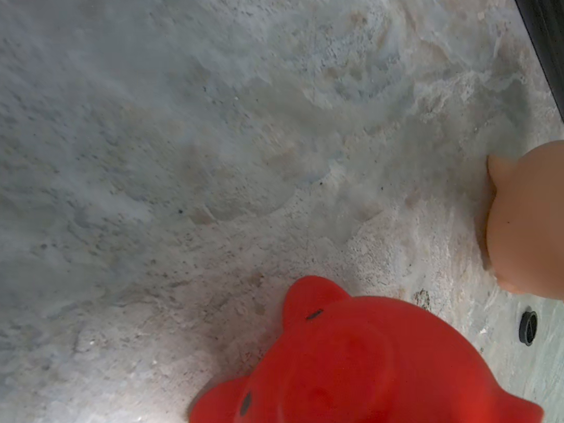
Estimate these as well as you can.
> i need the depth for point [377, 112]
201 millimetres
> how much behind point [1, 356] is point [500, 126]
156 millimetres
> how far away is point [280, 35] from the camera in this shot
168 millimetres
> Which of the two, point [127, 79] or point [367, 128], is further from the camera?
point [367, 128]
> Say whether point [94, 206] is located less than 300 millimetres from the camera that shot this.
yes
